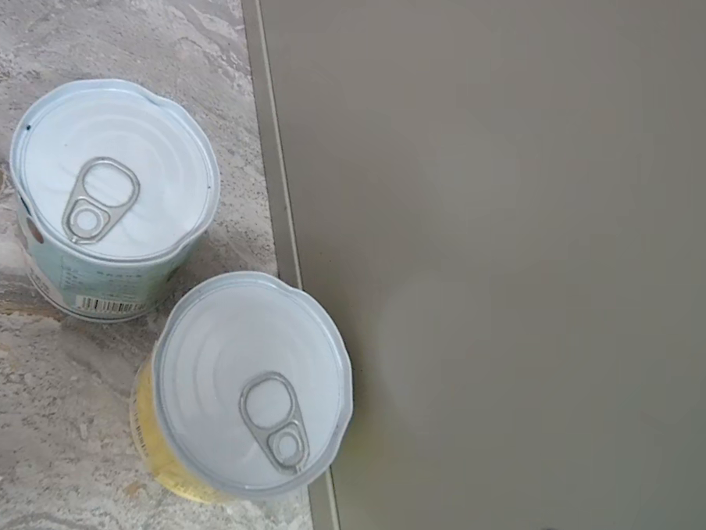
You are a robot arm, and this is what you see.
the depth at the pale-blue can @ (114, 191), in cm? Looks like 18.2 centimetres.
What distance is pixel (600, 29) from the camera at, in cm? About 13.5 centimetres from the camera.
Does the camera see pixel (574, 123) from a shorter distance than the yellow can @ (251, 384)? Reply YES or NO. YES.
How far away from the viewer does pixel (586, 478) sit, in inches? 5.3 inches, roughly.
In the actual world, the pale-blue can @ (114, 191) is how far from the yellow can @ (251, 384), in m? approx 0.082 metres
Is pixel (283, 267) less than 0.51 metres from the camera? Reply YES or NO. YES.
